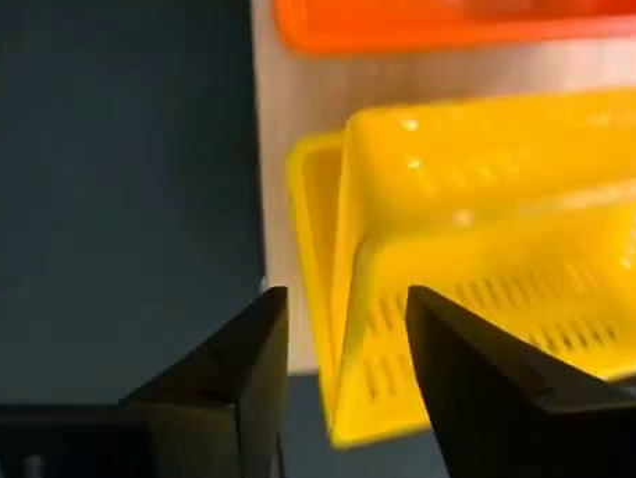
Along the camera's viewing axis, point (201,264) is 25.9cm out.
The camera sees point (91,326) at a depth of 26.3cm.
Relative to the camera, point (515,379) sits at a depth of 6.4cm.
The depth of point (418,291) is 10.3cm.
